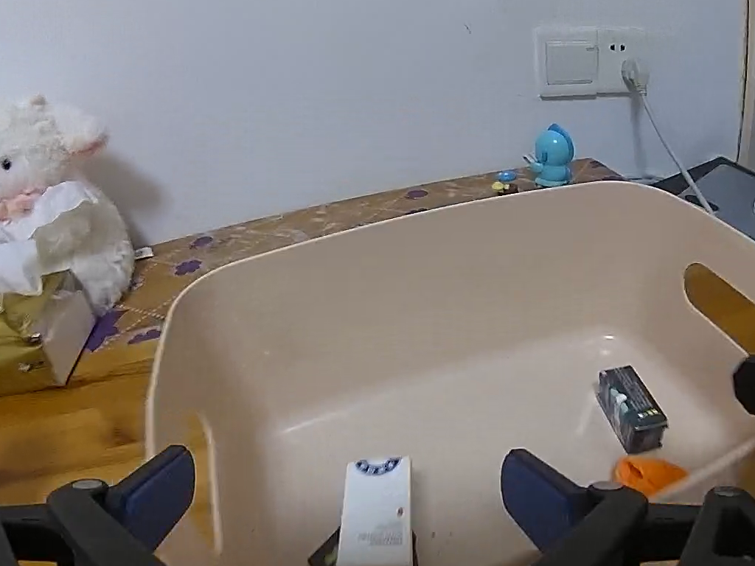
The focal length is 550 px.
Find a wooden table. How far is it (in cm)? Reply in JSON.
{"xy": [68, 418], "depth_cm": 38.0}
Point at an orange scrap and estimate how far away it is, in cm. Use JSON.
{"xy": [648, 474], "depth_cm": 24.2}
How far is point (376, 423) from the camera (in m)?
0.33
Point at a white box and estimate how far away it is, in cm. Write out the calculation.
Location: (376, 522)
Endpoints: (340, 521), (411, 520)
Size in the image = sqrt((411 - 340)**2 + (521 - 520)**2) = 71 px
Actual size ~ 3.0 cm
Depth = focal length * actual size / size in the image = 550 * 3.0 / 71 = 23.2 cm
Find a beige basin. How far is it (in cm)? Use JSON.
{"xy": [422, 254], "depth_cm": 30.9}
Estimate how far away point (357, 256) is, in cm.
30.0
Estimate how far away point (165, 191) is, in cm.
58.3
